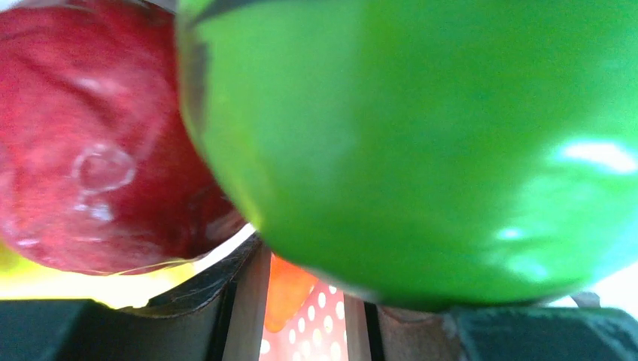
> Let me know the depth of the point at [78, 131].
(A) 8.1 centimetres
(B) 4.5 centimetres
A
> Let me know the depth of the point at [40, 124].
(A) 5.1 centimetres
(B) 7.9 centimetres
B
> Let me know the depth of the point at [82, 198].
(A) 12.1 centimetres
(B) 8.2 centimetres
B
> Let me know the depth of the point at [92, 192].
(A) 4.0 centimetres
(B) 8.3 centimetres
B
> Let me know the depth of the point at [516, 346].
(A) 1.6 centimetres
(B) 0.8 centimetres
(C) 3.0 centimetres
C
> Let me know the depth of the point at [103, 65].
(A) 8.1 centimetres
(B) 13.5 centimetres
(C) 22.5 centimetres
A
